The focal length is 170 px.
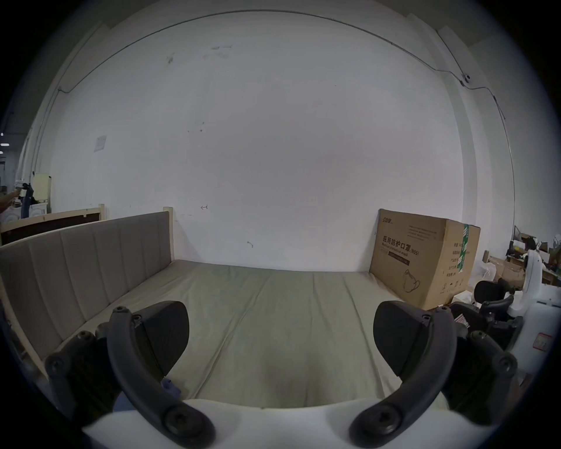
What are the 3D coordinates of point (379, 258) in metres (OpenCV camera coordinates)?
(0.725, 0.247, 1.073)

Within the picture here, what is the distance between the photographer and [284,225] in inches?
43.02

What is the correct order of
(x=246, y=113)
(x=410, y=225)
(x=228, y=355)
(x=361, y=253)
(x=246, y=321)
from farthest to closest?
(x=361, y=253)
(x=246, y=113)
(x=410, y=225)
(x=246, y=321)
(x=228, y=355)

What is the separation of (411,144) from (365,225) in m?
0.866

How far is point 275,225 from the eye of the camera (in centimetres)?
109.0

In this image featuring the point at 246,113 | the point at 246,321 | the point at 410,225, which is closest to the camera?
the point at 246,321

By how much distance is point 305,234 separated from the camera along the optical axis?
43.70 inches

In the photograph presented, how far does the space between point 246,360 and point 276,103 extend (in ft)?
4.531

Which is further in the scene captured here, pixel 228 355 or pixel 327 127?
pixel 327 127

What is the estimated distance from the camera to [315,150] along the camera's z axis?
1027 millimetres

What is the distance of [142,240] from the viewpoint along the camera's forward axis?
0.702m

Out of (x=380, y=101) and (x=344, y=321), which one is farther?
(x=380, y=101)

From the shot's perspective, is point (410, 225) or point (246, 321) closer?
point (246, 321)

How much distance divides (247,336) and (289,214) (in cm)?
77.2

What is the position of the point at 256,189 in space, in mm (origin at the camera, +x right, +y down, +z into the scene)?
(-159, -232, 1048)

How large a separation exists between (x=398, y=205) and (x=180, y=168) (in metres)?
1.672

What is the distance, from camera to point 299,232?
43.54 inches

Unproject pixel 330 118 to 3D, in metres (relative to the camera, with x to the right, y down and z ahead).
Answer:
(0.351, -0.762, 0.992)

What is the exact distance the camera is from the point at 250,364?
369 millimetres

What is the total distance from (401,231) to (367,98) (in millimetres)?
1065

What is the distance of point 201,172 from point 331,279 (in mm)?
1122

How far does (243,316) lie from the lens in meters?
0.596

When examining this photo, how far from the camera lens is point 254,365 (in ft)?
1.201
